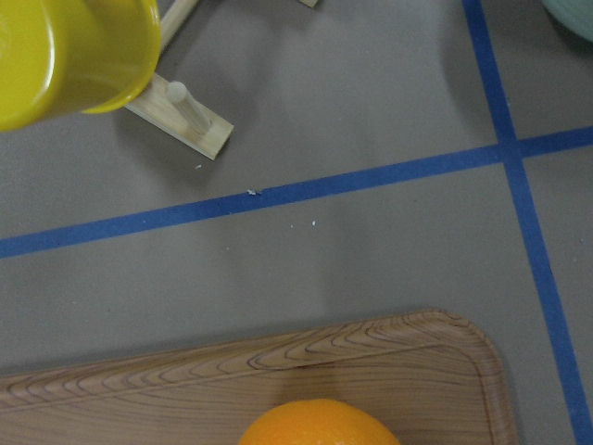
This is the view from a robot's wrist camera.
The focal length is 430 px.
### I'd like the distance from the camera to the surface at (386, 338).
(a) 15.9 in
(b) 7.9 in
b

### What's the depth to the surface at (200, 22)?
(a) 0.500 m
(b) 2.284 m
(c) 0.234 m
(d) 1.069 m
c

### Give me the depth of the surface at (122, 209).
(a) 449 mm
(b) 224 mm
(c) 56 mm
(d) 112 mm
b

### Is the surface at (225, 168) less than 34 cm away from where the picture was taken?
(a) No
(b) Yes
b

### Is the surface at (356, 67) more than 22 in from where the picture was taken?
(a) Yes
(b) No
b

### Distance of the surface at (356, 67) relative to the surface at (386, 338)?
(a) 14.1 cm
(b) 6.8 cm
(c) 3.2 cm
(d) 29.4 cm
a

